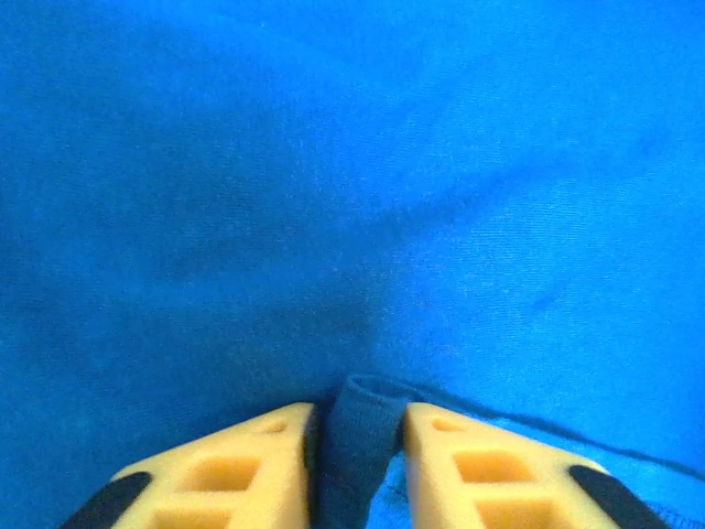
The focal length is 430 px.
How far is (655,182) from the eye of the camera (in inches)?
4.59

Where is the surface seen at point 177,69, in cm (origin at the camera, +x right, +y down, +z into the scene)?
(-3.2, -3.5, 7.8)

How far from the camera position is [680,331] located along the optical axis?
12.2 cm

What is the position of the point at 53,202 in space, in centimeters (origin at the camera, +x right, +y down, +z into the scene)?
(-5.1, -1.1, 7.3)

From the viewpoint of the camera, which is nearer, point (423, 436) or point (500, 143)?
point (423, 436)

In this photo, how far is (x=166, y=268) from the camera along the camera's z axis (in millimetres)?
79

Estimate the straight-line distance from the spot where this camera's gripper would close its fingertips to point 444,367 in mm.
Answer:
23

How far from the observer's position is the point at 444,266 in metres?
0.098

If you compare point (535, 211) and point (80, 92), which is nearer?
point (80, 92)

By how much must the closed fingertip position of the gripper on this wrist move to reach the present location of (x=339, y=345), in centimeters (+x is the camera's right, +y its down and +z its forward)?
(-0.4, -1.8, -0.3)

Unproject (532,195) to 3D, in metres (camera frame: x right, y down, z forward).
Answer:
(0.043, -0.016, 0.104)

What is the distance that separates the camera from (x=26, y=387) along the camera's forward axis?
7.3cm

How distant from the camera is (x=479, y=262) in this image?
10.1 cm

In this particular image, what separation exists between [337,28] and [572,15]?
6.0 centimetres

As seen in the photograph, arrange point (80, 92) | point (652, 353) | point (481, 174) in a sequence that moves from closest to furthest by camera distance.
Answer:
point (80, 92), point (481, 174), point (652, 353)

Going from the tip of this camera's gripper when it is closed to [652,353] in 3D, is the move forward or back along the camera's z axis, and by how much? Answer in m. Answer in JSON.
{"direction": "forward", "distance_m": 0.026}

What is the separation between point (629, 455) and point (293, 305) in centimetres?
10.3

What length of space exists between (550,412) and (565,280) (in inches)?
1.34

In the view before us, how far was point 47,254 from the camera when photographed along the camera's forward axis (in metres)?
0.073

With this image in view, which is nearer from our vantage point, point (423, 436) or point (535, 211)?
point (423, 436)

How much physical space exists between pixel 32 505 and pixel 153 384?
0.094 ft

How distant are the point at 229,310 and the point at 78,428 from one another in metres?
0.033

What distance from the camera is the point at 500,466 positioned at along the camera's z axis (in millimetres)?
71

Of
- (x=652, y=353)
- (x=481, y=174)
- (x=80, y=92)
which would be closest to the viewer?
(x=80, y=92)

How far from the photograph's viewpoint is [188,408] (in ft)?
0.267

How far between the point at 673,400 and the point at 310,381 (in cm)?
10.6

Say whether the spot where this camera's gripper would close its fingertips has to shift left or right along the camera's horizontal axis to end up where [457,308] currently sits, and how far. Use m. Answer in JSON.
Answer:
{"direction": "right", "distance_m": 0.022}
